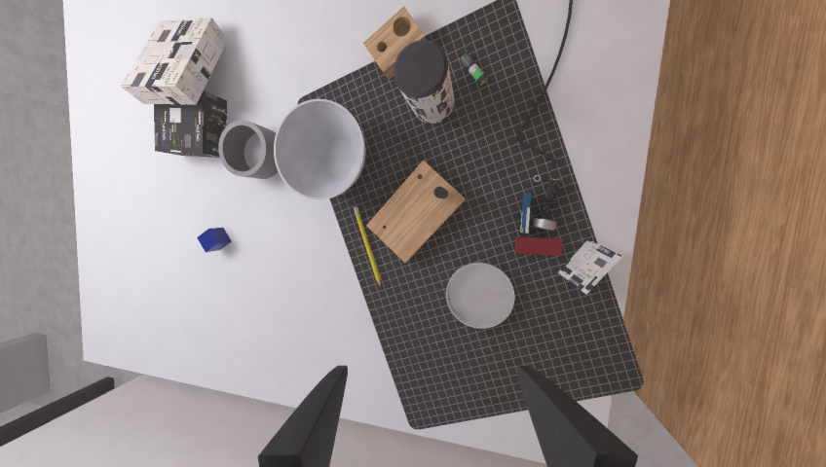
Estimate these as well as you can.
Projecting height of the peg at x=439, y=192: 1.8 in
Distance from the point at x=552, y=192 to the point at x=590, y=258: 4.2 in
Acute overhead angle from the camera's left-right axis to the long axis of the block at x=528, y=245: 1 deg
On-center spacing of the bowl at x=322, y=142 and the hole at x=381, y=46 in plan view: 7.1 in
